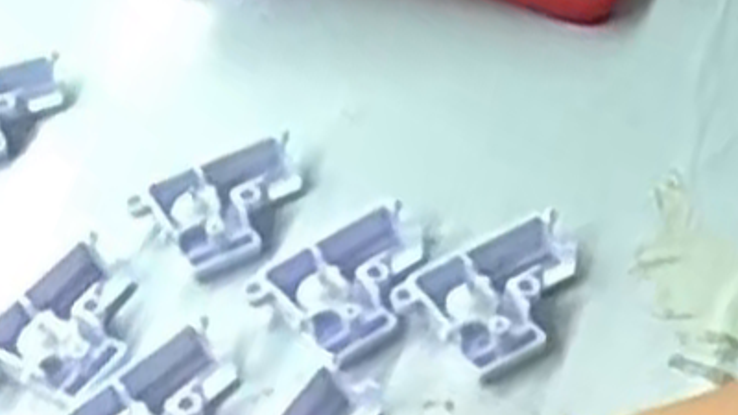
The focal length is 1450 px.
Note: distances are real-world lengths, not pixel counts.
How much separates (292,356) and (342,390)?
0.020m

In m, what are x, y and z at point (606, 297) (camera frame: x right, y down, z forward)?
(0.066, 0.025, 0.404)

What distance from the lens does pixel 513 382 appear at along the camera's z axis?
379 mm

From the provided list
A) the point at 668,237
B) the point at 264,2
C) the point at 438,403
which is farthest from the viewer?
the point at 264,2

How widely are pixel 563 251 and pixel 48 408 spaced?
5.73 inches

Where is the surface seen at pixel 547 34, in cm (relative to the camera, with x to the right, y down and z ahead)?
(6.0, -5.9, 48.8)

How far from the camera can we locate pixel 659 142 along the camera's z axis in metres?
0.438

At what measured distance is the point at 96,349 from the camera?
393 mm

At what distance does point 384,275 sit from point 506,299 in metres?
0.034

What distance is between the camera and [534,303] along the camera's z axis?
0.390 m

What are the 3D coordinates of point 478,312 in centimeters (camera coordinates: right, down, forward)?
(2.9, 2.8, 38.3)

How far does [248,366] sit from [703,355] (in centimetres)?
12.2

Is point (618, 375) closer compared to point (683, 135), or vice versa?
point (618, 375)

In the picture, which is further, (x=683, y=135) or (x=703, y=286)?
(x=683, y=135)

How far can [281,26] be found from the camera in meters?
0.530

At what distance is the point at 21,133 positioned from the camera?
1.542 feet

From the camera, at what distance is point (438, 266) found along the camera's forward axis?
1.322 ft

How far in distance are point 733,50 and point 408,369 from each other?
163 millimetres

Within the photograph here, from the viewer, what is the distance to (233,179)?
43.9cm

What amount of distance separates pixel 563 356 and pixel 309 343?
68 millimetres

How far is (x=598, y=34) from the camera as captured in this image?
0.485 metres

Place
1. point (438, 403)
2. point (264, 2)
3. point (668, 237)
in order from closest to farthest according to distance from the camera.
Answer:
point (438, 403), point (668, 237), point (264, 2)

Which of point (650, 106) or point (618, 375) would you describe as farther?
point (650, 106)
